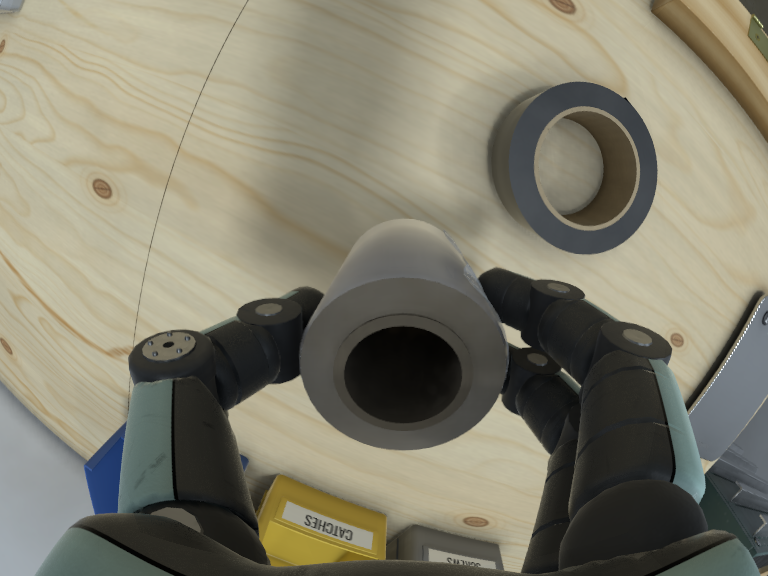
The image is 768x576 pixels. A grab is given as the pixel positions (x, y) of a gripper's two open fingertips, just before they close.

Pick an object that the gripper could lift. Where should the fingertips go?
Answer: [[569, 75], [571, 134]]

